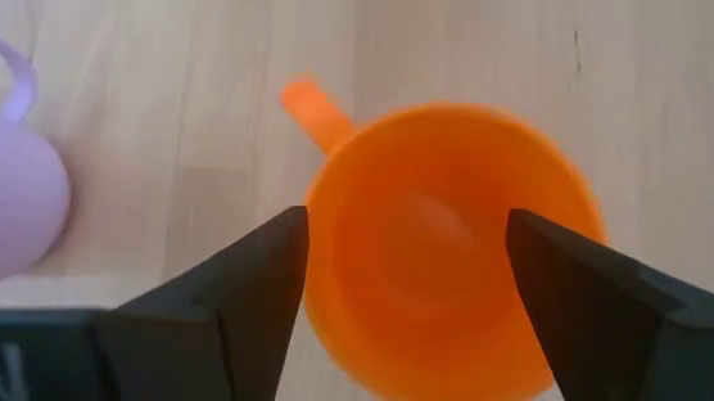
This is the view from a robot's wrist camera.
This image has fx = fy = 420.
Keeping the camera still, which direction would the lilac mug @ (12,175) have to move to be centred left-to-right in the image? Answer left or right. right
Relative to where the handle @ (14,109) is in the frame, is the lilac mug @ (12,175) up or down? down
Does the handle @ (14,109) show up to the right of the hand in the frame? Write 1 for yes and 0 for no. 0
